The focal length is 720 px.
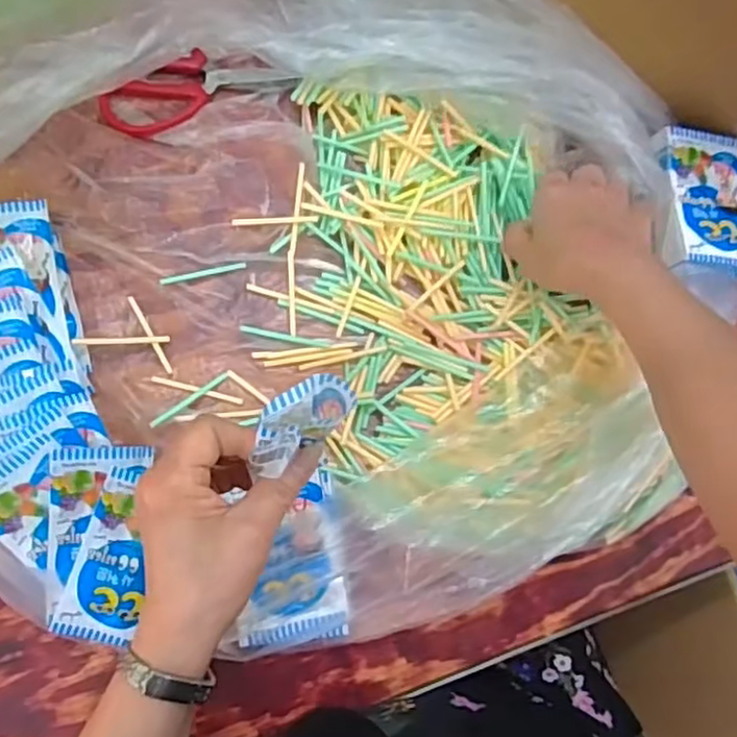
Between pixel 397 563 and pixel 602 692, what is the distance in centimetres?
21.1

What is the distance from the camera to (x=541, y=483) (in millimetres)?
484

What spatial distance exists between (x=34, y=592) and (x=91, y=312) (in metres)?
0.188

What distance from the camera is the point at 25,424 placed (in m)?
0.419

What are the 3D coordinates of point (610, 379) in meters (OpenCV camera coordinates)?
(0.164, 0.011, 0.502)

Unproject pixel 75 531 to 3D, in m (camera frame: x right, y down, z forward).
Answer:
(-0.179, 0.100, 0.419)

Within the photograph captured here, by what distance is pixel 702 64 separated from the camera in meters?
0.524

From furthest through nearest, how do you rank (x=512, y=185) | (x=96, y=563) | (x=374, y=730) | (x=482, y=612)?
(x=512, y=185), (x=482, y=612), (x=96, y=563), (x=374, y=730)

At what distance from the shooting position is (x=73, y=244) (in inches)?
19.45

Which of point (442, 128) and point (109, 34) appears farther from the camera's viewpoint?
point (442, 128)

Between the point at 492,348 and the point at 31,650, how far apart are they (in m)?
0.365

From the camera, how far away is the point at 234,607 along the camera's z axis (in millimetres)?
335

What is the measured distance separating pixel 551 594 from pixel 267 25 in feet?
1.423

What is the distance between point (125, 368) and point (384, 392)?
0.177 meters

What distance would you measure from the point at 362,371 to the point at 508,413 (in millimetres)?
104

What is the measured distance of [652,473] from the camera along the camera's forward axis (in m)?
0.483

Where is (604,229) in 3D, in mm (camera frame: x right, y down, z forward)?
(137, -79, 440)

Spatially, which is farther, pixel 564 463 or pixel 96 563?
pixel 564 463

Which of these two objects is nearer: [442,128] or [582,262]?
[582,262]

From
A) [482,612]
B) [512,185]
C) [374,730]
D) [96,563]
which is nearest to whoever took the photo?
[374,730]

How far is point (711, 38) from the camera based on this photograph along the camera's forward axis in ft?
1.671

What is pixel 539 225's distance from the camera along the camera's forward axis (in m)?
0.474

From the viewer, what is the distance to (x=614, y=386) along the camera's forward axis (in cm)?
50.0
